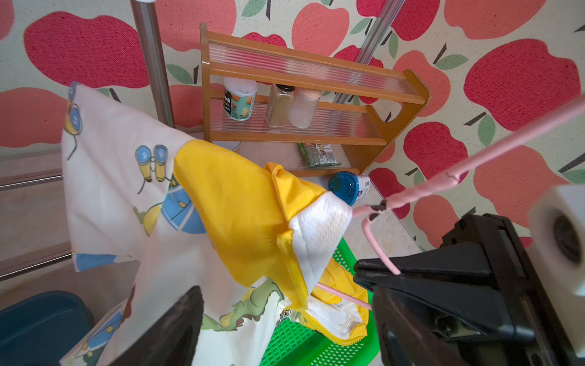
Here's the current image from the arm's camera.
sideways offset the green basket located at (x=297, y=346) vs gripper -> Right: 0.017 metres
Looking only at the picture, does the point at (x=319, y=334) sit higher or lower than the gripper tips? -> Lower
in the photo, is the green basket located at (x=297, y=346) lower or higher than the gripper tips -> Lower
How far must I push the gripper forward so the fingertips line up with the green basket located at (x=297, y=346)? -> Approx. 0.152 metres
